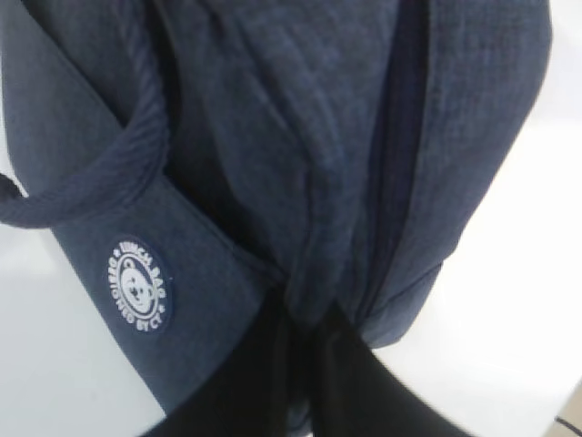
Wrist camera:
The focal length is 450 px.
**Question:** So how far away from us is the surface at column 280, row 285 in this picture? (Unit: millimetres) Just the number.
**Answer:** 110

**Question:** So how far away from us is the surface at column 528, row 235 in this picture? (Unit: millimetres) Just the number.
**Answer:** 302

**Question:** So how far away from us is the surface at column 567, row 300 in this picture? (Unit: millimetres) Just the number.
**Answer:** 282

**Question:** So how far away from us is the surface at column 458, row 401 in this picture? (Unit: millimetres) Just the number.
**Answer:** 249

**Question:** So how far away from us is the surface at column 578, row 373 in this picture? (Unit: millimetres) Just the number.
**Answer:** 262

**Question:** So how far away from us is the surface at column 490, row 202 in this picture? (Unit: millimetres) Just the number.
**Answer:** 312

